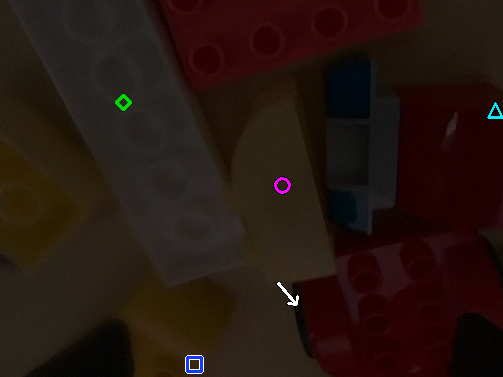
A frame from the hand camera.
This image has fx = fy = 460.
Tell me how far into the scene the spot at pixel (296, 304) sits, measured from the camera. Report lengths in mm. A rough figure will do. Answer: 148
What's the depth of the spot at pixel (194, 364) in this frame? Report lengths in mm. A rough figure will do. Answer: 162
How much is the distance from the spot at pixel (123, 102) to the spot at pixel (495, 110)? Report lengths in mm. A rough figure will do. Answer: 99
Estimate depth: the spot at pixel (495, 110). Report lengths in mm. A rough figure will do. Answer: 107
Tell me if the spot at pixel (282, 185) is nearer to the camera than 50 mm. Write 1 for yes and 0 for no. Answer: 0
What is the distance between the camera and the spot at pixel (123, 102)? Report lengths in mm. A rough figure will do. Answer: 132
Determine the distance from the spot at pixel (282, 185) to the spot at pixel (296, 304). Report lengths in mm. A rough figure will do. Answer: 49
